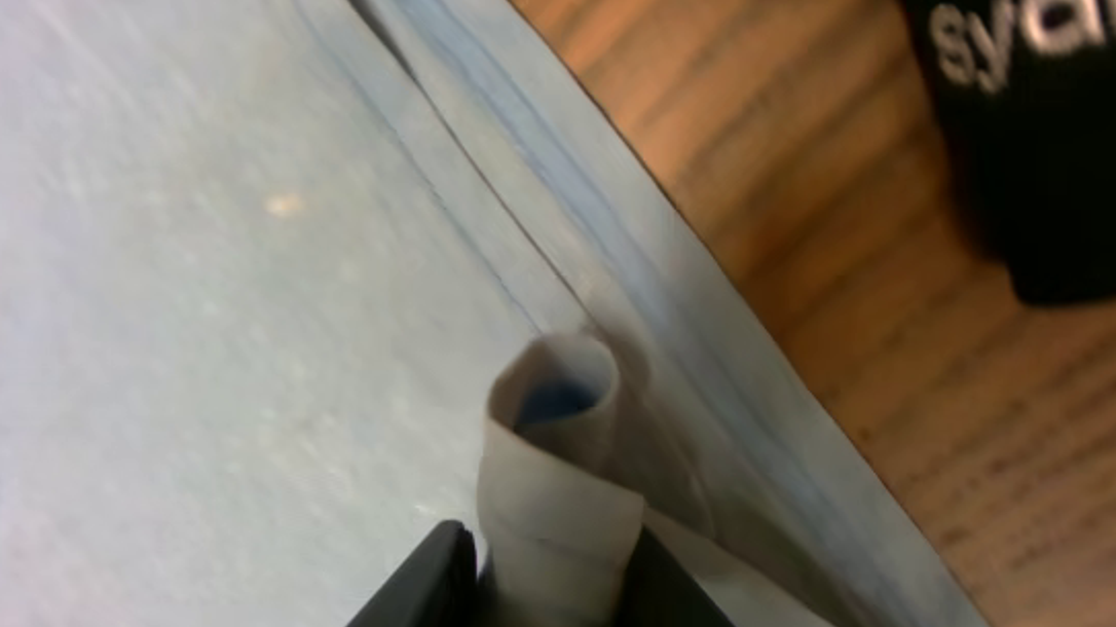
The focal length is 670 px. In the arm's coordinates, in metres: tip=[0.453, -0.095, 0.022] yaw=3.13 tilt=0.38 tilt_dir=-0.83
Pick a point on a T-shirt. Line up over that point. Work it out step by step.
T-shirt: pixel (1053, 29)
Where the gripper would land: (580, 481)
Offset right in the picture: about 0.057 m
Offset up in the picture: about 0.070 m
Picture right, in the arm's axes = (cos(yaw), sin(yaw)) = (cos(3.13), sin(3.13)) = (-1.000, 0.012)
Picture up, in the arm's axes = (-sin(yaw), cos(yaw)) = (-0.012, -1.000)
Move = offset right * picture right + offset up * picture up = 0.057 * (-1.000, 0.012) + 0.070 * (-0.012, -1.000) = (-0.058, -0.069) m
Goal = tip + move = (0.453, -0.095) + (-0.058, -0.069) = (0.395, -0.164) m
Length of the move = sqrt((-0.058)^2 + (-0.069)^2) = 0.090 m
Already lined up (within 0.02 m)? 0.090 >= 0.02, so no
